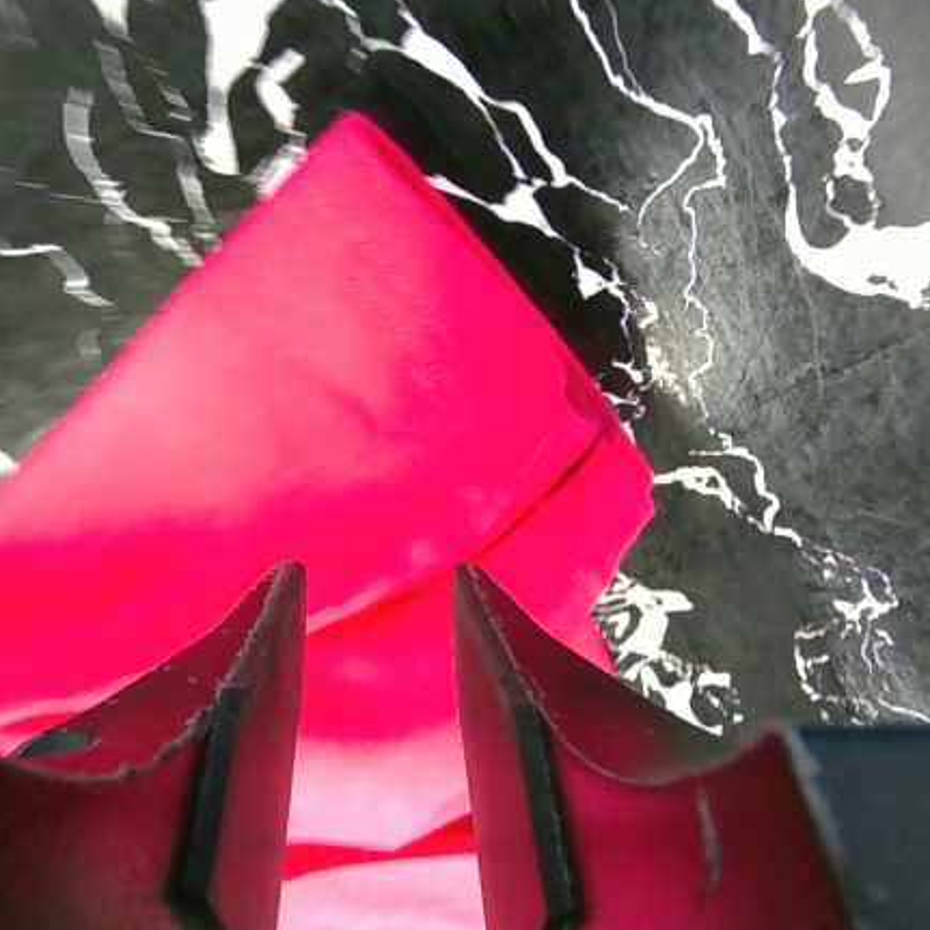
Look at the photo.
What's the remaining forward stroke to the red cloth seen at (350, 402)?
4.7 centimeters
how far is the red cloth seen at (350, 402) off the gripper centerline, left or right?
left: 0.6 centimeters
